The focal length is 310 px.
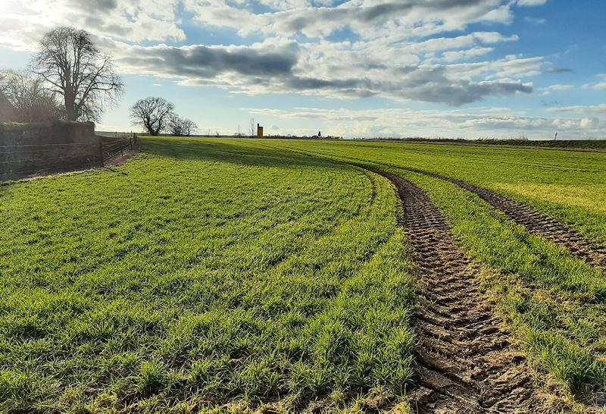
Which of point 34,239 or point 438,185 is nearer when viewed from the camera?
point 34,239

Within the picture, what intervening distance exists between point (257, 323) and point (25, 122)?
32615 mm

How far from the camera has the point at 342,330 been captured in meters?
3.76

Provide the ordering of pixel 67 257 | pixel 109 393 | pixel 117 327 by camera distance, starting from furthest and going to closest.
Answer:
pixel 67 257, pixel 117 327, pixel 109 393

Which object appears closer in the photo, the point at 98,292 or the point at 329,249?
the point at 98,292

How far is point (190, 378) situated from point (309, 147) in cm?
4810

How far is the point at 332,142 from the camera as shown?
67.8 metres

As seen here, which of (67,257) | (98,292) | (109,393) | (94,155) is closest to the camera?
(109,393)

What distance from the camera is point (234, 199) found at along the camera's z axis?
37.8ft

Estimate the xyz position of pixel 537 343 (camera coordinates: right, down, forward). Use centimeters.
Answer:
(268, 156, 353)

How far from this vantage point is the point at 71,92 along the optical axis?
38.9 m

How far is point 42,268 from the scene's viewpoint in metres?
5.59

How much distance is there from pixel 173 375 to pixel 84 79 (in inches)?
1924

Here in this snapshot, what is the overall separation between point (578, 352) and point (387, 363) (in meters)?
2.06

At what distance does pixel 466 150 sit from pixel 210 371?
50298 millimetres

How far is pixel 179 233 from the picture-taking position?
7523mm

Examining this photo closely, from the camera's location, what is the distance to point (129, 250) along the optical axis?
6.49 m

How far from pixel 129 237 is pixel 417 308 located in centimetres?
641

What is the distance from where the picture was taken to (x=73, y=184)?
1376 centimetres

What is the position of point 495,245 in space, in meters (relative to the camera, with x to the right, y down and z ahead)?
(4.20, 0.84, 6.75)

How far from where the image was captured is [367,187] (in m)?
14.6

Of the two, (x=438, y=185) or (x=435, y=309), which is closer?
(x=435, y=309)

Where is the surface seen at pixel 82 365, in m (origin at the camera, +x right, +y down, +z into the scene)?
(-2.36, 1.68, 3.29)
